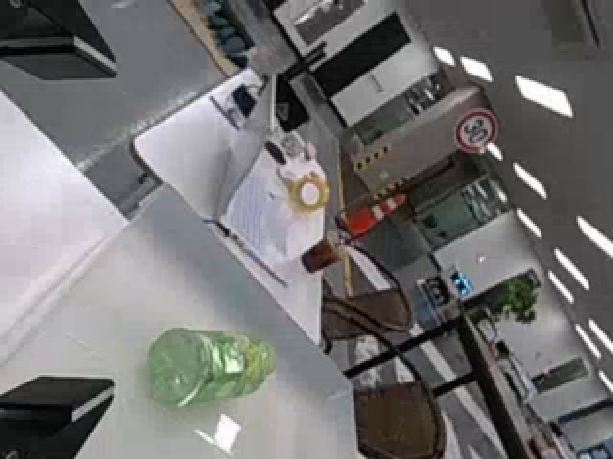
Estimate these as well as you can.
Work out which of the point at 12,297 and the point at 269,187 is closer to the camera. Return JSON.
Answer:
{"value": "point at 12,297"}
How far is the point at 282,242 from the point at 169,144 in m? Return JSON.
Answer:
{"value_m": 0.38}
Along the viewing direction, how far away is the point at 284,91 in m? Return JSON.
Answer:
{"value_m": 1.78}
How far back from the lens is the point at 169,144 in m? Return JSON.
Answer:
{"value_m": 0.88}
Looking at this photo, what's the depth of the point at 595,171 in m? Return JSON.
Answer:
{"value_m": 4.36}
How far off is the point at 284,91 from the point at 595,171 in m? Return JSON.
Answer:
{"value_m": 4.11}
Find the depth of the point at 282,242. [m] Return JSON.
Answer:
{"value_m": 1.10}
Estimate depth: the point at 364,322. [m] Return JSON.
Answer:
{"value_m": 1.57}
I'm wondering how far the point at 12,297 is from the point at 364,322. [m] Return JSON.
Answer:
{"value_m": 1.36}
